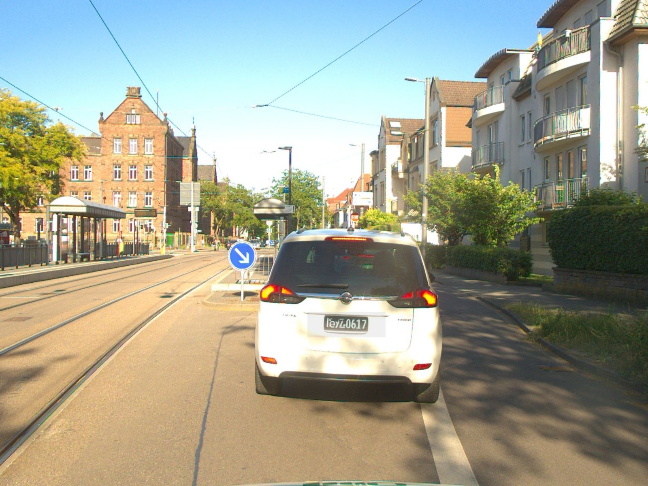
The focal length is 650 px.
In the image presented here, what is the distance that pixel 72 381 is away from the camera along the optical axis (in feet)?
23.3

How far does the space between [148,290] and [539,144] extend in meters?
18.5

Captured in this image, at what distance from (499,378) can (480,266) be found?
19.0 meters

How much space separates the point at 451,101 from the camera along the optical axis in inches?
1982

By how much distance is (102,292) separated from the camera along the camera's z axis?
19.0m

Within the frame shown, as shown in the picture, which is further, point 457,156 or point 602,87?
point 457,156

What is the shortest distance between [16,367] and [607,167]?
74.9ft

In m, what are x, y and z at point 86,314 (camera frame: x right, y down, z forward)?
(-4.88, 1.41, 13.44)

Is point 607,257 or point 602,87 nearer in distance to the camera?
point 607,257

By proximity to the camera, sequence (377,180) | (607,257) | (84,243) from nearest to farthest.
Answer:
(607,257) < (84,243) < (377,180)

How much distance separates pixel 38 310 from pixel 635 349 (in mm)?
11674

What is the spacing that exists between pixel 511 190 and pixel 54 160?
4074 cm

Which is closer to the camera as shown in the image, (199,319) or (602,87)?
(199,319)

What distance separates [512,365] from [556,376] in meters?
0.73

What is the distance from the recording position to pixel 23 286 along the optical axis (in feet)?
68.8

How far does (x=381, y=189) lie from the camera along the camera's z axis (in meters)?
70.5

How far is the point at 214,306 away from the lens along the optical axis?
572 inches

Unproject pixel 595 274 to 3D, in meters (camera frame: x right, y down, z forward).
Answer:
(7.03, 0.77, 16.96)

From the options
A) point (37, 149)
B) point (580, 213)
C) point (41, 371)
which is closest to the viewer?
point (41, 371)

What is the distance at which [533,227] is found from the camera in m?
31.4

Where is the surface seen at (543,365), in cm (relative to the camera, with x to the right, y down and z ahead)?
(296, 158, 886)

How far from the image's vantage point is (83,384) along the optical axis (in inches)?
280

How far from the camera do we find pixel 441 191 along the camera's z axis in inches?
1192
